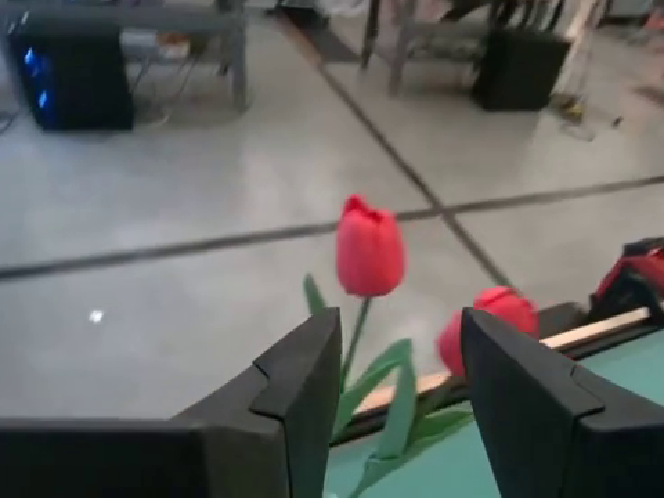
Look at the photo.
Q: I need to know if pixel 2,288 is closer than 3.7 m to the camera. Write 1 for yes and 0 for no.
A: 1
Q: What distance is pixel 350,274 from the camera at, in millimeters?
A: 211
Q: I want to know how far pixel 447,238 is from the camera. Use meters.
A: 2.199
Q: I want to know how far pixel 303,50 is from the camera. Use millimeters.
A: 4081
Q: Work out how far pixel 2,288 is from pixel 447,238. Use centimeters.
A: 184.2
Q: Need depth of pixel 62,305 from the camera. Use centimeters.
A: 165.2
